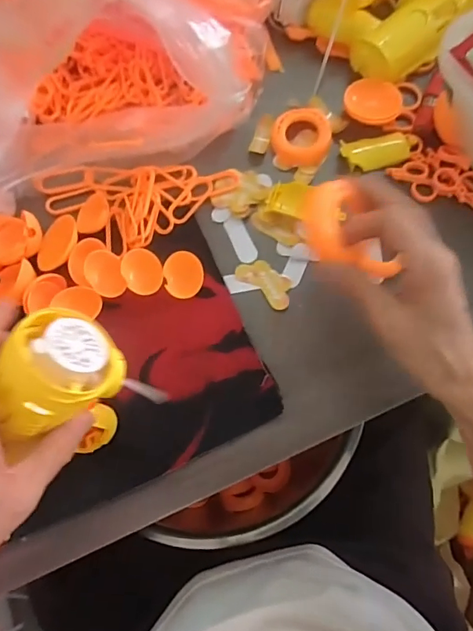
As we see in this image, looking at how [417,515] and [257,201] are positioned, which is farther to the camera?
[417,515]

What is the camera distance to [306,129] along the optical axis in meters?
0.460

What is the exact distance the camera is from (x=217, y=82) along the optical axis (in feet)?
1.116

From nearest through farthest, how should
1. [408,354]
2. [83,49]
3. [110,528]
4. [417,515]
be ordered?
[408,354] → [110,528] → [83,49] → [417,515]

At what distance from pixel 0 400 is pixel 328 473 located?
1.305 feet

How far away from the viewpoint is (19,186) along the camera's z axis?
442 millimetres

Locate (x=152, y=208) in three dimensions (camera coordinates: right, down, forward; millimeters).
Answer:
(-79, -100, 431)

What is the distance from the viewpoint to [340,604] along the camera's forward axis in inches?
14.48

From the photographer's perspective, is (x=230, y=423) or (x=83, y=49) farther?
(x=83, y=49)

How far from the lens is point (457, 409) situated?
278 mm

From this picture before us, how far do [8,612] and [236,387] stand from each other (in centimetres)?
41.0

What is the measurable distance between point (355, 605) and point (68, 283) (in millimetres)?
359

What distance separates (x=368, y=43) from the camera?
46.0cm

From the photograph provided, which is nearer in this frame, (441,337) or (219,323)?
(441,337)

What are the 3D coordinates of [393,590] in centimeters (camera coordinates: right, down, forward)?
(14.0, 24.3, 40.9)

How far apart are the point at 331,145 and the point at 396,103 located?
0.234 feet

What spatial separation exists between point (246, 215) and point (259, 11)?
21.2 centimetres

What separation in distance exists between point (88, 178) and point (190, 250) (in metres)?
0.127

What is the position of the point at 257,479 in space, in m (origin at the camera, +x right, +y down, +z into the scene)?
(0.026, 0.211, 0.593)

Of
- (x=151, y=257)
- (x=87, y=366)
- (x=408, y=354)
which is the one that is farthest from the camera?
(x=151, y=257)

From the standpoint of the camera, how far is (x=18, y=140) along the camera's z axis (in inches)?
17.39

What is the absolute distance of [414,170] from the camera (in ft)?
1.445

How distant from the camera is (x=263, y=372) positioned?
0.384 metres
